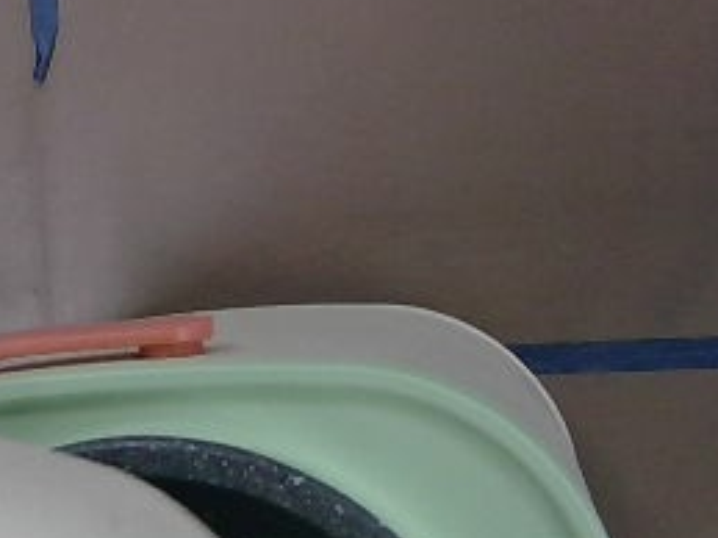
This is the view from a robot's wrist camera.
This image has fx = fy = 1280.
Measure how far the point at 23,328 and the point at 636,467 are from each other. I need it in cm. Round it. That's roughly 21 cm.
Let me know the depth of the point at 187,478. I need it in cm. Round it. It's roughly 25 cm from the lens.
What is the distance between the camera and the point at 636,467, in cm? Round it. That's 42 cm.
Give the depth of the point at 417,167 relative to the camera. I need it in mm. Looks like 414 mm.
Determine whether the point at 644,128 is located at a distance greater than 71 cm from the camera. No
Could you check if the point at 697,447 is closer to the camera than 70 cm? Yes
